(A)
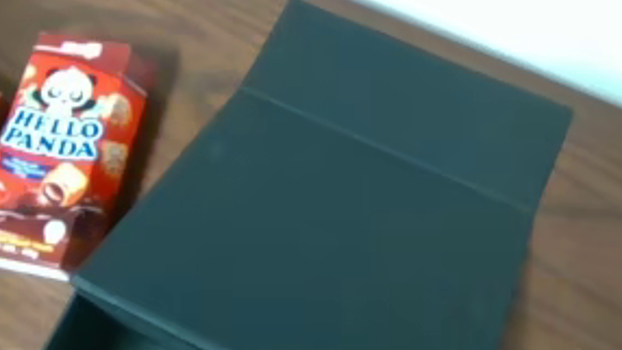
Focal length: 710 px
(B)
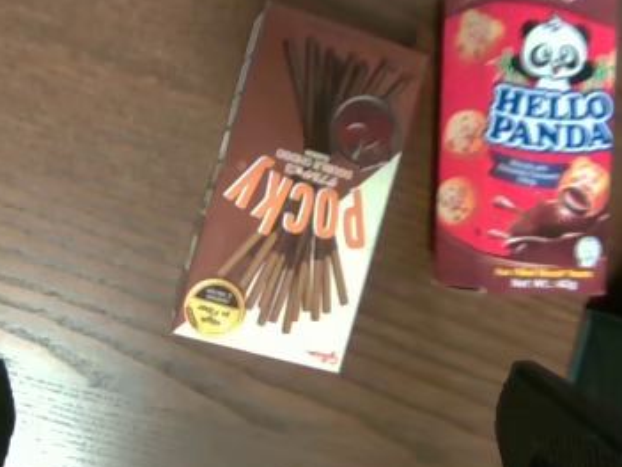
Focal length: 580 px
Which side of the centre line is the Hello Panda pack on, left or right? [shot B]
right

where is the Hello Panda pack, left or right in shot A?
left

